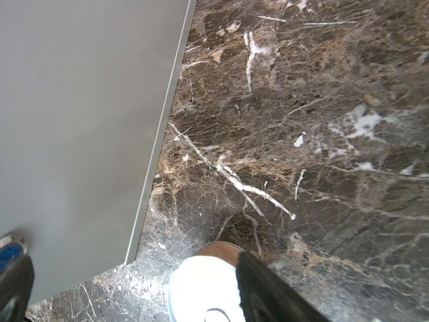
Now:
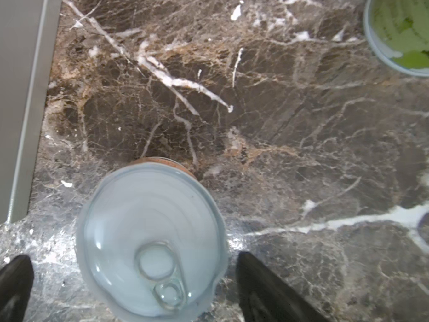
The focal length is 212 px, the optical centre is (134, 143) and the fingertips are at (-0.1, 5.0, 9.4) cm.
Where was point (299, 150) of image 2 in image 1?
[364, 268]
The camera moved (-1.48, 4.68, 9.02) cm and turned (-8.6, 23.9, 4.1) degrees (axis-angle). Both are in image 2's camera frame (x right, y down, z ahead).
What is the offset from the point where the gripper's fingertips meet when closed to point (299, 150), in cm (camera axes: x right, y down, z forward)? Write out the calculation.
Match in image 1: (364, 268)
Lens distortion: small
With the camera's turn undone = (364, 268) rotated by (8.6, -23.9, -4.1) degrees = (224, 194)
Disparity in x = 224 − 299 = -75 px
Pixels from centre = 224 − 134 = 90 px
Depth = (focal length × move right − pixels from centre × move ahead) / disparity = (212 × (-1.48) − 90 × 9.02) / (-75) = (-313.76 − 811.8) / (-75) = -1125.56 / (-75) = 15.0 cm
Right of the camera = (x − centre x) × depth / focal length = (299 − 134) × 15.0 / 212 = 11.7 cm
Down from the camera = (y − centre y) × depth / focal length = (150 − 143) × 15.0 / 212 = 0.5 cm
From the fingertips = (right, down, depth) − fingertips = (11.7, 0.5, 15.0) − (-0.1, 5.0, 9.4) = (11.8, -4.5, 5.6) cm
Between the fingers? no
